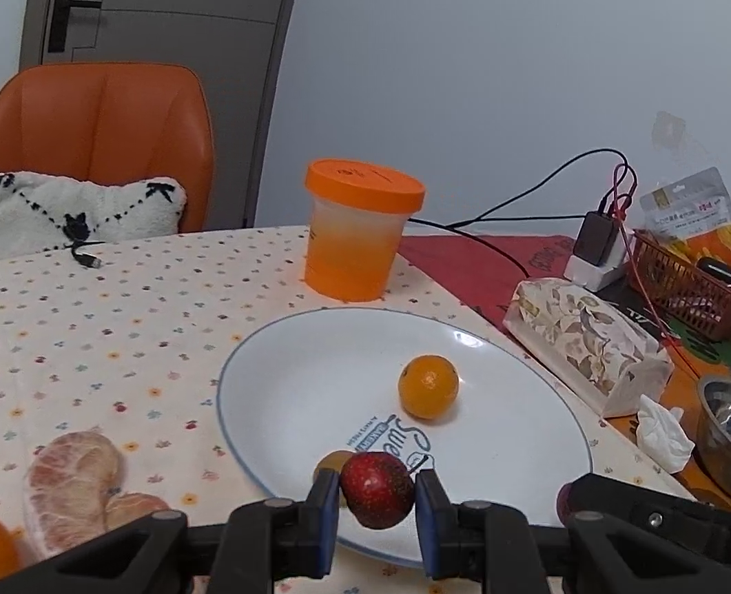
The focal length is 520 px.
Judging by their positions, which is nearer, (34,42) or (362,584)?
(362,584)

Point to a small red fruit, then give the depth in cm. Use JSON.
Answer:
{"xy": [376, 490], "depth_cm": 13.2}

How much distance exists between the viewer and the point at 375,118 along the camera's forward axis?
1.343 metres

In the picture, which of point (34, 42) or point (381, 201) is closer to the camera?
point (381, 201)

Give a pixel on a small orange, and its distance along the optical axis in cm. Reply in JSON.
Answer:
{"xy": [428, 386], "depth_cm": 29.9}

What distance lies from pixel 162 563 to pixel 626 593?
0.075 meters

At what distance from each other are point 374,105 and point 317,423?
120.6 cm

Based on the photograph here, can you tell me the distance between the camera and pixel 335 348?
13.20 inches

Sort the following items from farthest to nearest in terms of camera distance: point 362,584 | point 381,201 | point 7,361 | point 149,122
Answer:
1. point 149,122
2. point 381,201
3. point 7,361
4. point 362,584

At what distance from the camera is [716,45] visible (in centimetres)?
62.8

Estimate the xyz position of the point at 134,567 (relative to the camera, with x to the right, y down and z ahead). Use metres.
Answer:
(-0.039, 0.043, 0.070)

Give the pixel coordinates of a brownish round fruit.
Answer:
[331, 463]

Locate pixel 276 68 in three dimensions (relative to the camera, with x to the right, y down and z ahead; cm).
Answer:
(-32.1, -83.3, 171.0)

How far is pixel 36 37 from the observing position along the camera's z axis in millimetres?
1156

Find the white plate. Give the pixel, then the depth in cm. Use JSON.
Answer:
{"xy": [523, 374], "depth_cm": 32.8}

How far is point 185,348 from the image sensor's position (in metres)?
0.340

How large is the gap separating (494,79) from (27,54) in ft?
4.323

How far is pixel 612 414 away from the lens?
364 millimetres

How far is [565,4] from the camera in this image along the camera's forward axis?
33.33 inches

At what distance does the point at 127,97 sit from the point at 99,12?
0.794 metres

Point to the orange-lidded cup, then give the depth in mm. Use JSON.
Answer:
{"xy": [361, 237], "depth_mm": 431}

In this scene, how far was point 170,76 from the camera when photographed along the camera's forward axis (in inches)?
32.27
